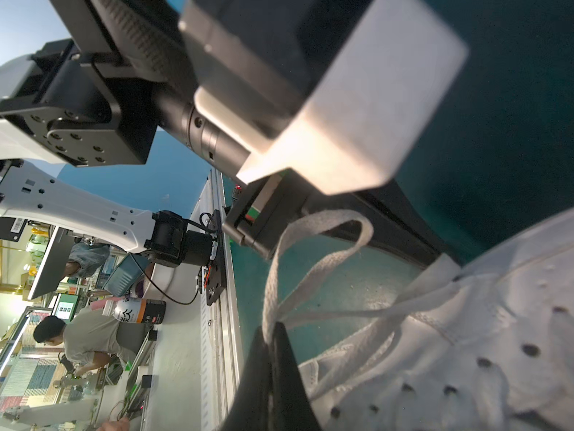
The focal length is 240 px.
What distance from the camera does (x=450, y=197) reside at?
6.84 inches

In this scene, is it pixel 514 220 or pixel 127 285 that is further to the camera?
pixel 127 285

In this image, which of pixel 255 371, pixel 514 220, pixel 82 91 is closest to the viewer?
pixel 255 371

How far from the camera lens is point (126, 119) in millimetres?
129

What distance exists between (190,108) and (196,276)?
0.507m

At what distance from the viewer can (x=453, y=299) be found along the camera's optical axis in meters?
0.143

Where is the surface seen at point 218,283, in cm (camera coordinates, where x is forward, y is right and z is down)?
(44.6, -12.8, 11.4)

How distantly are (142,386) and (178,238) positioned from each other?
0.527 m

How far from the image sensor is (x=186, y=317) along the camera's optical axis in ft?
1.890

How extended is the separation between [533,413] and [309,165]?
0.134m

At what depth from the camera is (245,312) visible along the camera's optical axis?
0.359m

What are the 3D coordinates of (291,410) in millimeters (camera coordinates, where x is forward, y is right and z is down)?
(62, 1, 43)

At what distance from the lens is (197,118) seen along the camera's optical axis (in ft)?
0.455

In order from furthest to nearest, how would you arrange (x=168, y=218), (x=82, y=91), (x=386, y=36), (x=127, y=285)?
(x=127, y=285), (x=168, y=218), (x=82, y=91), (x=386, y=36)

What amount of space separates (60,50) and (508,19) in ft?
0.942

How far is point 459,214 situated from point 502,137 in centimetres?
4.8

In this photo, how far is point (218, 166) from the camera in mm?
148

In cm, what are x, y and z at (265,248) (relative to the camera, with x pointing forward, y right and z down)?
(12.0, -1.1, 1.5)

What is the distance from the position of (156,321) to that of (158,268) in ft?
0.498

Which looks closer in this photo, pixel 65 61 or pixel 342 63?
pixel 342 63

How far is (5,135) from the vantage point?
0.150 m

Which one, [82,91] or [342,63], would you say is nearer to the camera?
[342,63]

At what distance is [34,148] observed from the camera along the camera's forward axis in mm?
158
